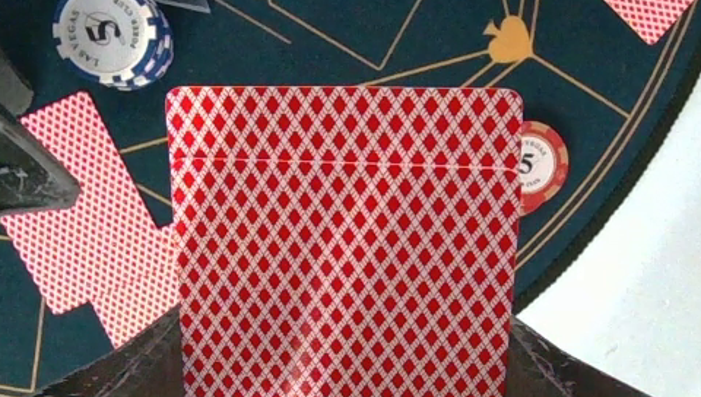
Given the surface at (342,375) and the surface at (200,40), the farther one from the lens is the surface at (200,40).
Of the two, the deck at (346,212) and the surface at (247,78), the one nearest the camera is the deck at (346,212).
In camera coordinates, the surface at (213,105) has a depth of 11.2 centimetres.
